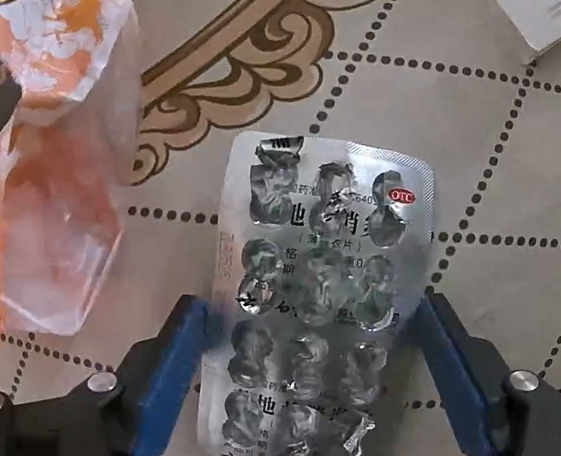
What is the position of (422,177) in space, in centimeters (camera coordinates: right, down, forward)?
(3.9, -1.4, 10.8)

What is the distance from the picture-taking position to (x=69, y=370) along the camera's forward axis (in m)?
0.125

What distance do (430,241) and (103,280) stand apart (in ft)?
0.322

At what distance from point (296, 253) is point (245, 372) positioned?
3.7cm

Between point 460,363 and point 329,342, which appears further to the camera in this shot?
point 329,342

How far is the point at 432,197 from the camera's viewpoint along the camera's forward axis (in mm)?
107

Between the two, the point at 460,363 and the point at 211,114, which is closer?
the point at 460,363

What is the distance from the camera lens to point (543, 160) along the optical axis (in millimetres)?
109

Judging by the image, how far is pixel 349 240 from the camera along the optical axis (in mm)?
109

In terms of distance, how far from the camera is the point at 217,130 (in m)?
0.119

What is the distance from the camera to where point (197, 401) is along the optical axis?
0.397ft

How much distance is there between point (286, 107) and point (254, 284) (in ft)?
0.169

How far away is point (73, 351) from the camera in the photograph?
0.125 meters

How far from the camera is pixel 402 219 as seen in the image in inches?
4.21

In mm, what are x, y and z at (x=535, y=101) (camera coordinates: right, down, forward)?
(81, -39, 109)

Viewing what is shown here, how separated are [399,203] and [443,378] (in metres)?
0.048

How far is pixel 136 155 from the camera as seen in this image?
0.121 m

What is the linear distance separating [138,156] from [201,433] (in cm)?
8.8

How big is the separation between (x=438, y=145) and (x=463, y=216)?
0.072 feet

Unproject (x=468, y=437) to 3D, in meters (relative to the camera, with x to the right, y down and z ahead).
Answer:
(0.037, 0.043, 0.069)
